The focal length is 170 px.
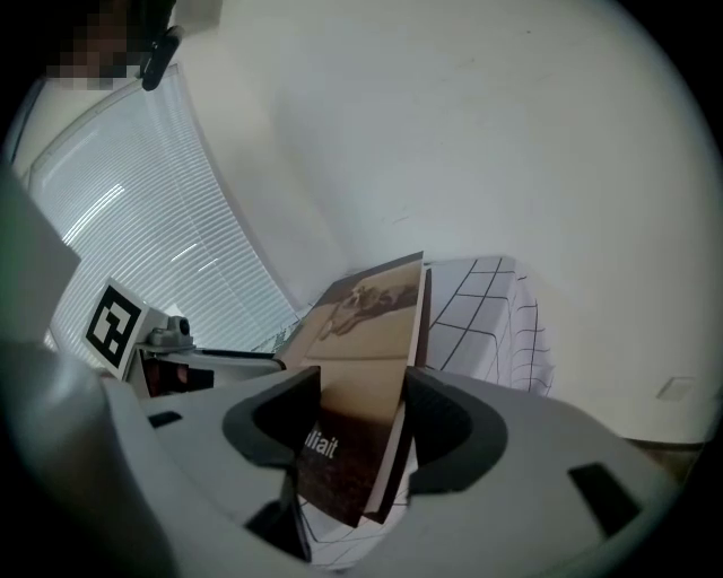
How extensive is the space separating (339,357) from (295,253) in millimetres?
587

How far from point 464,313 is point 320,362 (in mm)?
202

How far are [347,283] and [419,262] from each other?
0.09 meters

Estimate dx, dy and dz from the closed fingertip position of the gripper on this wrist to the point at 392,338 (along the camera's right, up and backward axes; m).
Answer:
(0.026, 0.020, 0.000)

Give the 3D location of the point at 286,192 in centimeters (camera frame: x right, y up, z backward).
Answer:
(-29.7, 37.2, -58.7)

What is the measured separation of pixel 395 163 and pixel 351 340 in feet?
1.22

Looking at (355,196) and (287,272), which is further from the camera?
(287,272)

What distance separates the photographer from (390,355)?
0.10 metres

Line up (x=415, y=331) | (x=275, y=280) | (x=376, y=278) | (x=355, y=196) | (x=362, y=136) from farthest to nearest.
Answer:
(x=275, y=280) > (x=355, y=196) > (x=362, y=136) > (x=376, y=278) > (x=415, y=331)

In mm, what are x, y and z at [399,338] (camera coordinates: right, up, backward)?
(24, -32, -105)

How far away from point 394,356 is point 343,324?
0.06 meters

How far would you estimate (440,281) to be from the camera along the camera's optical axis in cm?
31.8

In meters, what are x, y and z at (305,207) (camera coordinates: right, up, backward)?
(-0.229, 0.323, -0.633)

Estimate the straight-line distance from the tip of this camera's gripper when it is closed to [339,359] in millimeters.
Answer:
12

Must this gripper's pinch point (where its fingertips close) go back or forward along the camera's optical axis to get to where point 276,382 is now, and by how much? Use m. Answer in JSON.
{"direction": "back", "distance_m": 0.038}

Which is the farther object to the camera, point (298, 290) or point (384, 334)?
point (298, 290)

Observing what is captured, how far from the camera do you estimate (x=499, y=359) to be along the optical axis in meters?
0.18

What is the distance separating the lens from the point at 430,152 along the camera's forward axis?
254mm

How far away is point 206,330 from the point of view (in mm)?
479

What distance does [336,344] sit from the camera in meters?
0.13

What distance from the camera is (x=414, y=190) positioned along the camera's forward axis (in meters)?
0.33

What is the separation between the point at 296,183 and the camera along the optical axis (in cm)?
60.6

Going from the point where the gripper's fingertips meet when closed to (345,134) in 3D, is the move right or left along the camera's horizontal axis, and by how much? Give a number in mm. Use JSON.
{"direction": "left", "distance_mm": 36}

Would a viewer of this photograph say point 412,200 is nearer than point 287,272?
Yes

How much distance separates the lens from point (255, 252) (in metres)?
0.55

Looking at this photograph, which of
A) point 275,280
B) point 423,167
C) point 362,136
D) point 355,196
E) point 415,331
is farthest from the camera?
point 275,280

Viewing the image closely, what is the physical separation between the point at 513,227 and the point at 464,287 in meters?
0.14
